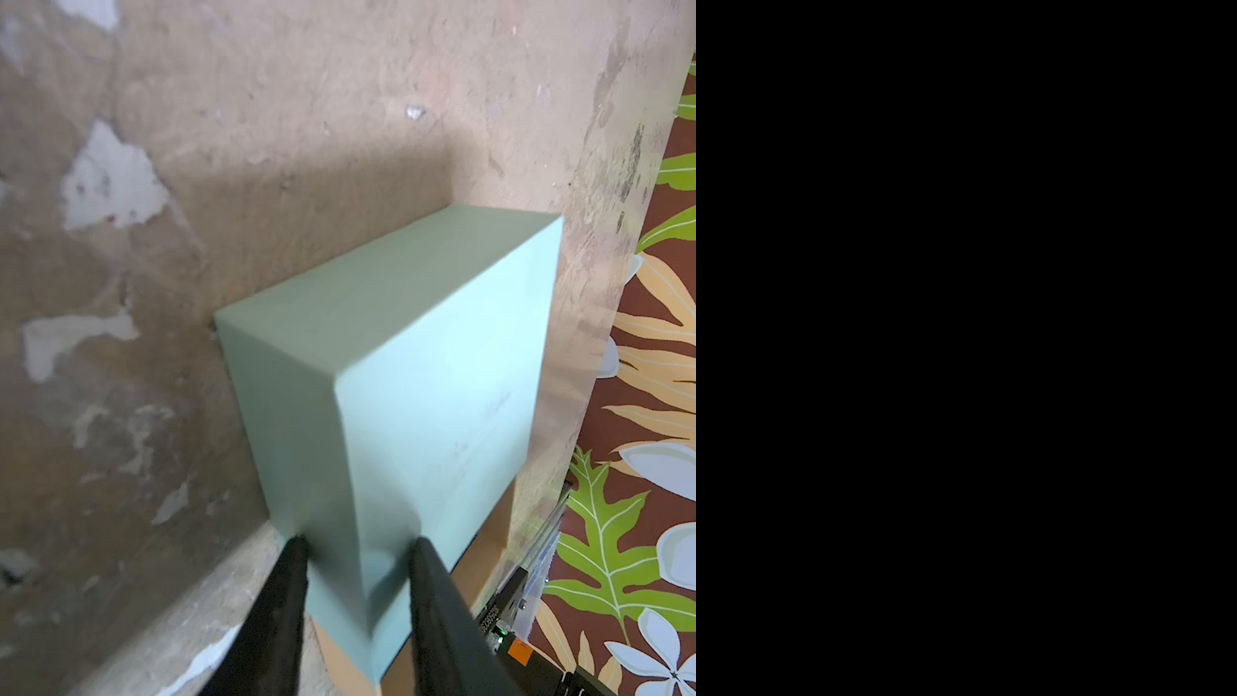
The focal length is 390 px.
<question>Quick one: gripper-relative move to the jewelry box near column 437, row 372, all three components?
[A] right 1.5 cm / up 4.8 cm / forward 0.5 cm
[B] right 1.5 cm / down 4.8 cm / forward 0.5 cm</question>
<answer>A</answer>
